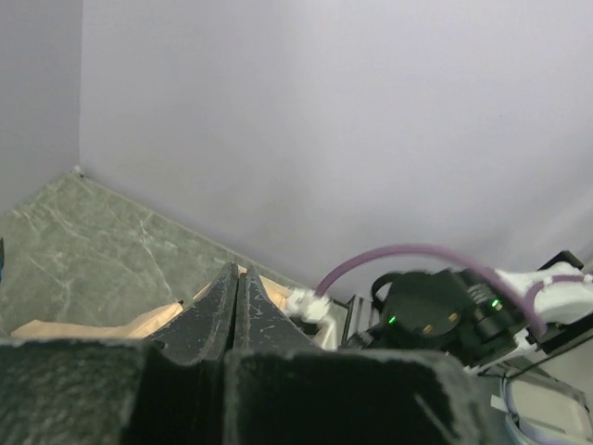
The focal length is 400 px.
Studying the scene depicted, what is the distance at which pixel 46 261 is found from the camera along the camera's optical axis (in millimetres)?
685

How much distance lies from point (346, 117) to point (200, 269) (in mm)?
411

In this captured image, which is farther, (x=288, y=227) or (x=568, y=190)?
(x=288, y=227)

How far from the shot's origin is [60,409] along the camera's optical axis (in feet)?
0.096

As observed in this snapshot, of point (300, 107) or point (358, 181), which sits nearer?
point (300, 107)

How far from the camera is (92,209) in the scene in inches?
31.82

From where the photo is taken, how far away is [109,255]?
0.748 metres

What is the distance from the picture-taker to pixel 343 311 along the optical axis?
0.884 meters

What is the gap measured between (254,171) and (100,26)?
1.260 ft

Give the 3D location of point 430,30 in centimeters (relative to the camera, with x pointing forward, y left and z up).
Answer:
(59.3, -19.1, 27.6)

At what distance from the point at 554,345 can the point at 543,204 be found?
0.263 m

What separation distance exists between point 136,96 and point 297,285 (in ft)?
1.688

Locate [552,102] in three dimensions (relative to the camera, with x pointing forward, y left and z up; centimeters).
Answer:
(61.7, -37.1, 17.5)

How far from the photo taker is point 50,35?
2.084 feet

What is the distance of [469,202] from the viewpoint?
0.732 meters

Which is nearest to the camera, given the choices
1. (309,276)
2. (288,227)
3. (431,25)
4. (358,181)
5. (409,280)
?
(409,280)

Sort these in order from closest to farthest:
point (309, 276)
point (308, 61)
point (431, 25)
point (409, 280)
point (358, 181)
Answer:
point (409, 280), point (431, 25), point (308, 61), point (358, 181), point (309, 276)

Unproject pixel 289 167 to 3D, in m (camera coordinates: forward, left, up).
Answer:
(0.769, 0.015, 0.105)

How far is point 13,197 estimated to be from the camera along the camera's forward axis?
2.371ft

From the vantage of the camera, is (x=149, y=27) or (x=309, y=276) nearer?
(x=149, y=27)

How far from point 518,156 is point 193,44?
1.861 feet

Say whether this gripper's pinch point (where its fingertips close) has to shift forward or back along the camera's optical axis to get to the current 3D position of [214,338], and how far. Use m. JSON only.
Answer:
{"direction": "back", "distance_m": 0.069}

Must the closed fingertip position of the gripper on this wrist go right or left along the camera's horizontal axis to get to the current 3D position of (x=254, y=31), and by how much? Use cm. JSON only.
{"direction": "left", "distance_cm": 4.9}

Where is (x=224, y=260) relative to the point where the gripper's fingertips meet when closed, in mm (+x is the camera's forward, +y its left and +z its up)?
(704, 135, -64)

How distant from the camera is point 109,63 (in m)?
0.728

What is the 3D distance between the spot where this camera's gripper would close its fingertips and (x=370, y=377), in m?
0.118

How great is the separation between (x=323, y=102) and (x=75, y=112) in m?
0.519
